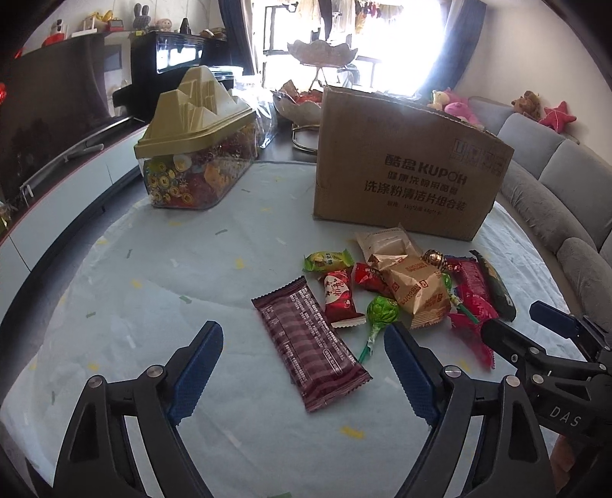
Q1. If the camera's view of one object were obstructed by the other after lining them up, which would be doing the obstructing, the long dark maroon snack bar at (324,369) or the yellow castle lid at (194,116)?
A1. The long dark maroon snack bar

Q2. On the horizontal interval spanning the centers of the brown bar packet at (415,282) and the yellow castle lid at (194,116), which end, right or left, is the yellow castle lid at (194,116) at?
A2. Left

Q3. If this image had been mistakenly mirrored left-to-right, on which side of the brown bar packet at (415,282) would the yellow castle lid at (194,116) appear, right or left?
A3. Right

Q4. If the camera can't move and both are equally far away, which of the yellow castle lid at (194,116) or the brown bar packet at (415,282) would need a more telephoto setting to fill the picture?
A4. The brown bar packet

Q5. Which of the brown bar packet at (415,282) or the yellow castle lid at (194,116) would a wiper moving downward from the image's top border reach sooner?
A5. The yellow castle lid

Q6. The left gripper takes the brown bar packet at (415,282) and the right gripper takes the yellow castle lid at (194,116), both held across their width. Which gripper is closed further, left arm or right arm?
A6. Left arm

